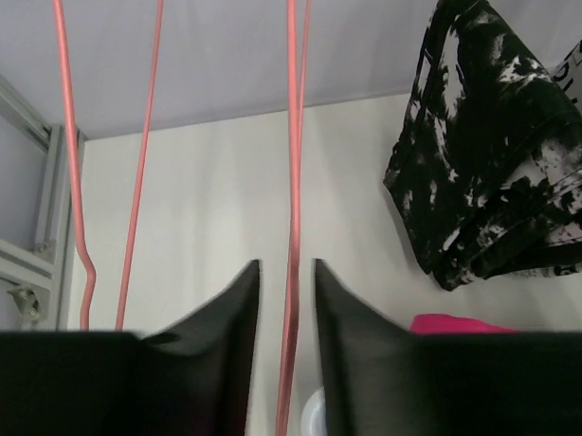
From the viewpoint of this photo, pixel (311, 23) is 54.0 cm away.
From the viewpoint of this photo, pixel (211, 236) is 57.0 cm away.
From the viewpoint of this photo, pixel (214, 56) is 56.8 cm away.
From the viewpoint of this photo, pixel (253, 252) is 55.3 cm away.
From the viewpoint of this photo, pixel (81, 118) is 64.8 cm away.
From the viewpoint of this photo, pixel (241, 387) is 8.7 cm away.
distance from pixel (241, 387) to pixel (253, 252) is roughly 46.7 cm
The camera is separated from pixel (325, 31) by 55.5 cm.
